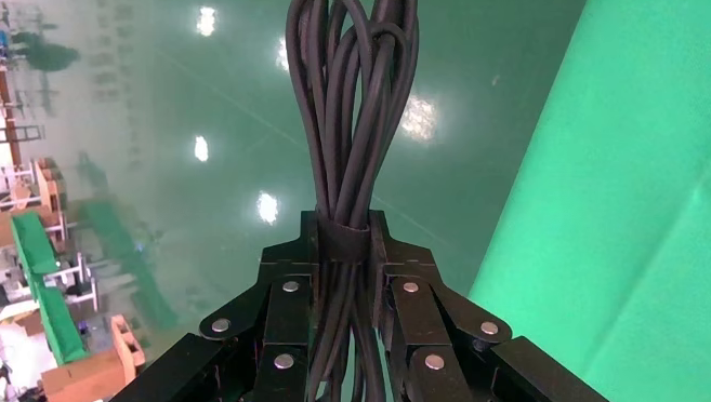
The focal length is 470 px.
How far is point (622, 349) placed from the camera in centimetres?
38.7

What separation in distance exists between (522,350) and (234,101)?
2.337 ft

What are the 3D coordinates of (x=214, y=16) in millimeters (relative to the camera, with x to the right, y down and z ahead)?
(-223, -292, 737)

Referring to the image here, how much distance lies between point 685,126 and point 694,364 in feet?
0.561

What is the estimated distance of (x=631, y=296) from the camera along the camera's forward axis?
37.4 centimetres

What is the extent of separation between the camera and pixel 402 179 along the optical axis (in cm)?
51.5

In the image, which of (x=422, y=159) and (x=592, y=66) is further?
(x=422, y=159)

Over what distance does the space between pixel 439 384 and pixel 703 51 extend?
327 millimetres

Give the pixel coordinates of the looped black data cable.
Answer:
[349, 83]

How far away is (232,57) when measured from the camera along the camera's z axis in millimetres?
724

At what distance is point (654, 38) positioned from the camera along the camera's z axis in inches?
13.03

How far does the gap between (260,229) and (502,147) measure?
467 mm

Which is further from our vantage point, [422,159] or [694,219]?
[422,159]

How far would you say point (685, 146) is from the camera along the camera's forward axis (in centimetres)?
33.1

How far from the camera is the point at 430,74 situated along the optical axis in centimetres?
46.0

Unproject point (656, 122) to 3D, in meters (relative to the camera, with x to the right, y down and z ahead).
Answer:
(0.205, -0.053, 0.340)

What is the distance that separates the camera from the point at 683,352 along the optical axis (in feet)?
1.171
